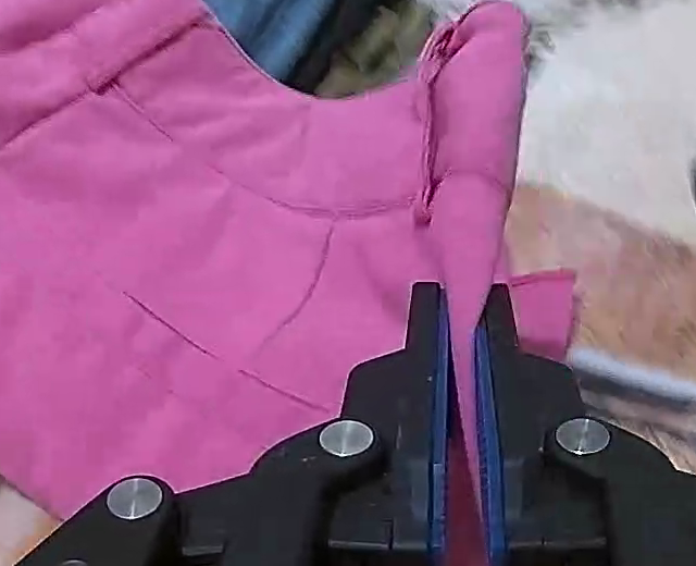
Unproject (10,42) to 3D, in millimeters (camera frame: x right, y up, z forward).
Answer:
(-113, 71, 191)

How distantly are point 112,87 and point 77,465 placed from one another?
0.386 ft

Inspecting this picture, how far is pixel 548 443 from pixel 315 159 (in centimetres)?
13.1

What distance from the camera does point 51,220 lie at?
19.2cm

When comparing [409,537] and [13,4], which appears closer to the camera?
[409,537]

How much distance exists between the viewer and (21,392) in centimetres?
17.0

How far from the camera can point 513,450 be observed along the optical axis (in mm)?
80

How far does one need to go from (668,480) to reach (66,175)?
186mm

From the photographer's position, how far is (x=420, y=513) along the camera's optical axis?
0.074 meters

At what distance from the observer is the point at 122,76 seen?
0.206 m

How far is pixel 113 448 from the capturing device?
16.4 centimetres

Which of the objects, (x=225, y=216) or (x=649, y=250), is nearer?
(x=225, y=216)

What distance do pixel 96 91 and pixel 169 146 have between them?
0.033 meters

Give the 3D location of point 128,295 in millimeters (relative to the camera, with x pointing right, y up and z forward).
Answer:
(-61, -5, 181)

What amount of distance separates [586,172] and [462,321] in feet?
0.604

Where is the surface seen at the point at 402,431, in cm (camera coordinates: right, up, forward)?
(0.7, -1.9, 8.6)

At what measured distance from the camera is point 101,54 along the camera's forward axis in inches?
7.93

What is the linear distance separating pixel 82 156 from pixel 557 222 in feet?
0.594

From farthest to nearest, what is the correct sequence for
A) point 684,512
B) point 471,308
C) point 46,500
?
point 46,500 > point 471,308 > point 684,512

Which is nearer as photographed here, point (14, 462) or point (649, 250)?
point (14, 462)

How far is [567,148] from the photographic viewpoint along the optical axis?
0.273 meters

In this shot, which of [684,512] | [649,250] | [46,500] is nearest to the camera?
[684,512]

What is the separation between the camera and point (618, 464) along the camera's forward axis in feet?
0.242
